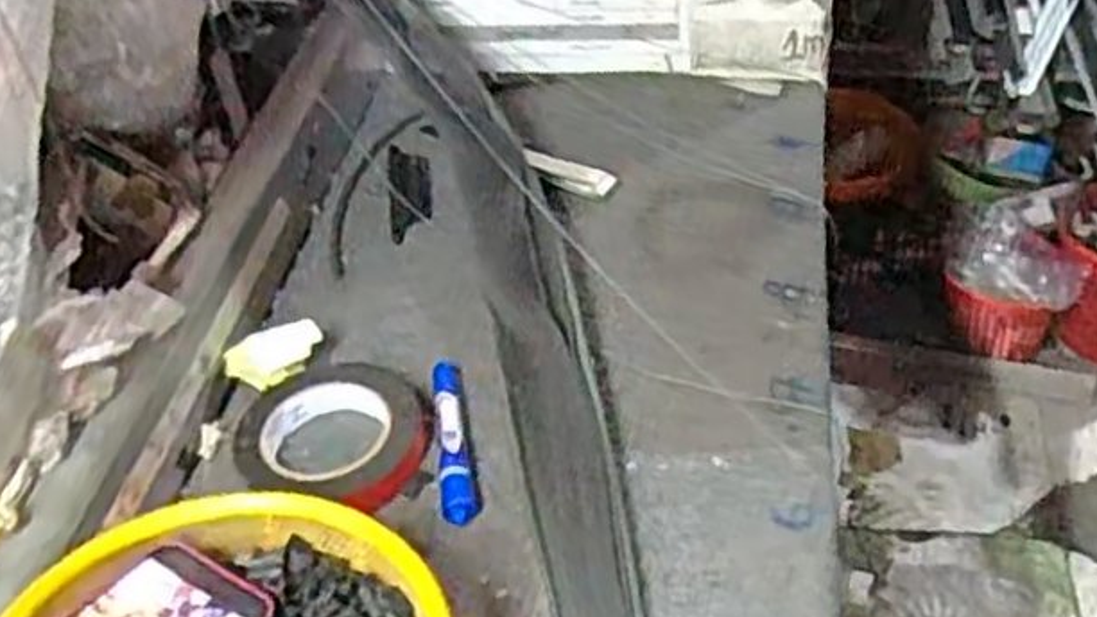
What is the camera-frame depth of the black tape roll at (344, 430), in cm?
75.5
